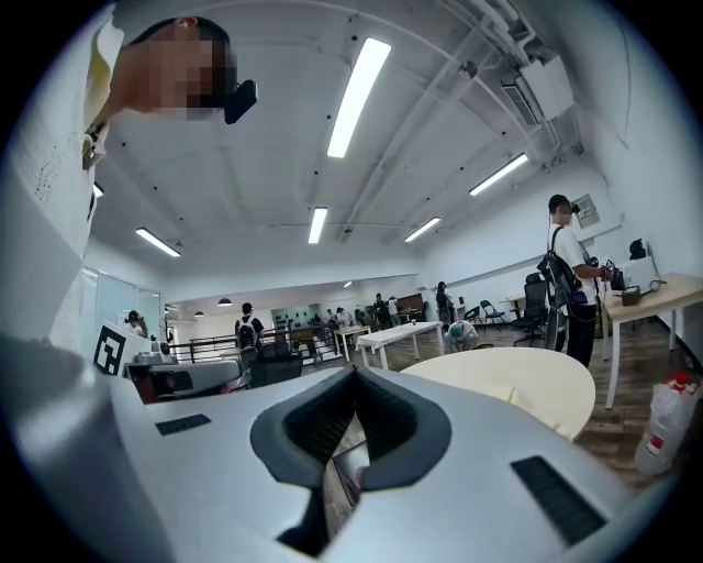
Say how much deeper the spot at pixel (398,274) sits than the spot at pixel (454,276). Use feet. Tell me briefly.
3.2 feet behind.
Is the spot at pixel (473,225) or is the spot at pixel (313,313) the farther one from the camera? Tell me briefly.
The spot at pixel (313,313) is further away.
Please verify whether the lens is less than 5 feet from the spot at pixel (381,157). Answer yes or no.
no
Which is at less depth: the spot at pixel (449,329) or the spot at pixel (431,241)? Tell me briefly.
the spot at pixel (449,329)
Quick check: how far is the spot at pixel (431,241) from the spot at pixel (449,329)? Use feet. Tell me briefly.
Close to 14.4 feet.
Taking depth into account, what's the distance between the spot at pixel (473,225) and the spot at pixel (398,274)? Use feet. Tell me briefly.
roughly 10.8 feet
